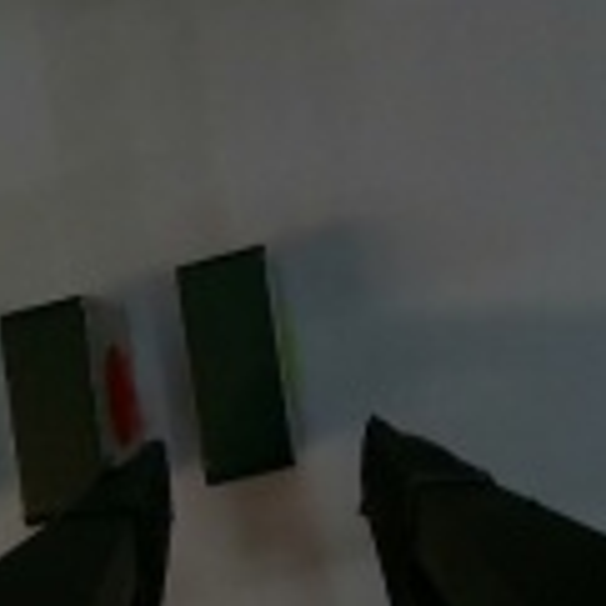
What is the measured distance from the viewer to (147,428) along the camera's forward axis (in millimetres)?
205

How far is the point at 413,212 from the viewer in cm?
20.4

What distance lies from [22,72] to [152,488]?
0.119 metres

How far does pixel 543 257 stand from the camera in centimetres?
20.1

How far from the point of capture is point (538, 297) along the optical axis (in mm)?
201

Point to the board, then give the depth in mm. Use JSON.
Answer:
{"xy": [87, 42], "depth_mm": 209}

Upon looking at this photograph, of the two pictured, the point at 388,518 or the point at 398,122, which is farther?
the point at 398,122

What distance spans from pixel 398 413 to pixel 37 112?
113 mm

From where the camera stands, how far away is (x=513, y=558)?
94 millimetres

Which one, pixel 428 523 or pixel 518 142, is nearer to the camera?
pixel 428 523

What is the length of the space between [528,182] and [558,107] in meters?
0.016

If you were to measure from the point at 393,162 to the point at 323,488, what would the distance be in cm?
6.5

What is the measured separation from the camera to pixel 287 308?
0.204m

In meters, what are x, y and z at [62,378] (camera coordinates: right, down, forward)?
(-0.056, 0.013, 0.177)

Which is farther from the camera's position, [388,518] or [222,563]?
[222,563]

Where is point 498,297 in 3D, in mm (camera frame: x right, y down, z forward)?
(48, -1, 202)

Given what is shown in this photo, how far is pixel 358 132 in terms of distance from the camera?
0.205m

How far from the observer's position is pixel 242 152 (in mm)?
206
